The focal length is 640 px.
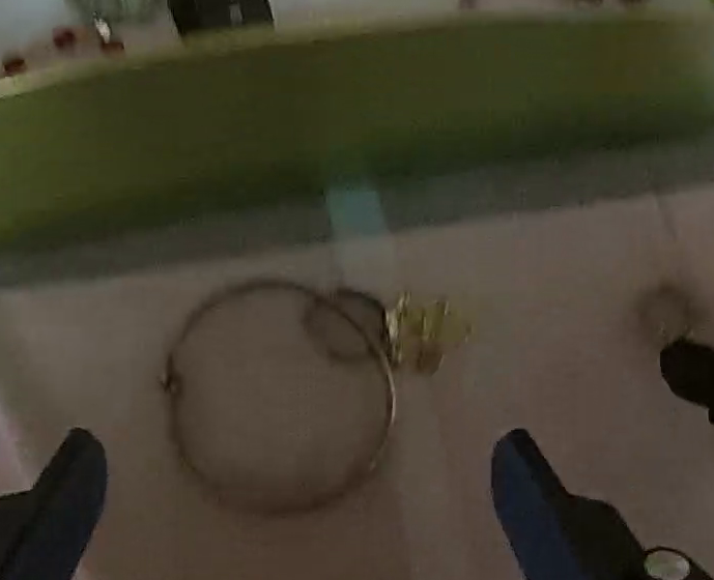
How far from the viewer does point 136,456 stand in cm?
15.2

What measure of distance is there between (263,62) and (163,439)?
0.096 m

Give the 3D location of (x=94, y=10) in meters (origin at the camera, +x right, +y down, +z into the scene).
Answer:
(-0.088, -0.096, 0.191)

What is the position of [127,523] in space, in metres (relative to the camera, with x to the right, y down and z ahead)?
(-0.056, 0.059, 0.146)

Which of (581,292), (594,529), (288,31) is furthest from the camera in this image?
(581,292)

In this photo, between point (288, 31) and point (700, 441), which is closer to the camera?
point (288, 31)

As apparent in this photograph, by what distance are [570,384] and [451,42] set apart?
0.335ft

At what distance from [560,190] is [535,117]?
0.112 feet

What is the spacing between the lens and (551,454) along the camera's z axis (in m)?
0.170

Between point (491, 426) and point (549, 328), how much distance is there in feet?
0.114

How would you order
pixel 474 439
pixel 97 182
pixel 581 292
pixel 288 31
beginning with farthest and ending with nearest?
pixel 581 292, pixel 474 439, pixel 97 182, pixel 288 31

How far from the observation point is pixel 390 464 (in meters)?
0.162

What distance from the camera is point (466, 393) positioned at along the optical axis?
172 millimetres

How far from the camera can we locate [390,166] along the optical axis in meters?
0.180

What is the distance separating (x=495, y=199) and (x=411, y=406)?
2.75 inches

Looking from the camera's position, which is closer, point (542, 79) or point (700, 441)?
point (542, 79)

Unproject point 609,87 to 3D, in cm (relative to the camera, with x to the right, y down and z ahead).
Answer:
(7.4, -5.7, 16.8)

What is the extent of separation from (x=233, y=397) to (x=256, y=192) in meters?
0.056

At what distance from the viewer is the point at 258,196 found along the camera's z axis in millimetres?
175

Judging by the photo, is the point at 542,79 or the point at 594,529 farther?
the point at 542,79

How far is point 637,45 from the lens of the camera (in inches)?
5.83

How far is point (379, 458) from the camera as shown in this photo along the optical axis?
0.162 meters

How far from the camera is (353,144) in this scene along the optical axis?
0.163 metres
